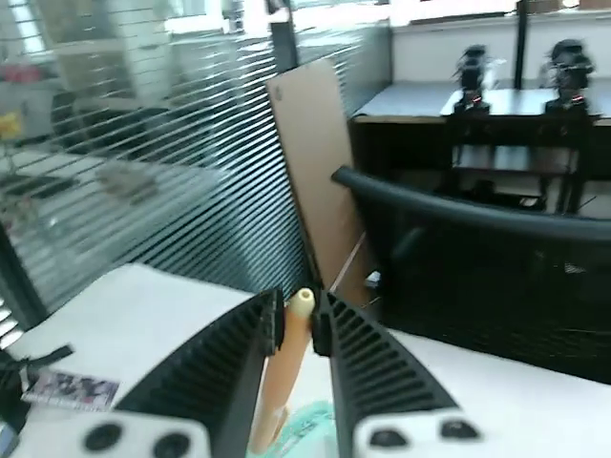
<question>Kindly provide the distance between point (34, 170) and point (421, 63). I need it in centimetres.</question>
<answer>Approx. 162.5 centimetres.</answer>
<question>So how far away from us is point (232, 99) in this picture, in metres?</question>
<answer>Approx. 1.112 metres.</answer>
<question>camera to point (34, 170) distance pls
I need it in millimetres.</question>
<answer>Approx. 721 millimetres.</answer>
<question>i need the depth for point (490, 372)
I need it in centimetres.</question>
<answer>Approx. 53.8 centimetres.</answer>
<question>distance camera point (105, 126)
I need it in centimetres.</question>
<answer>Approx. 82.3 centimetres.</answer>
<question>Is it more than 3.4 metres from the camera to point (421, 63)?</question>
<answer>No.</answer>
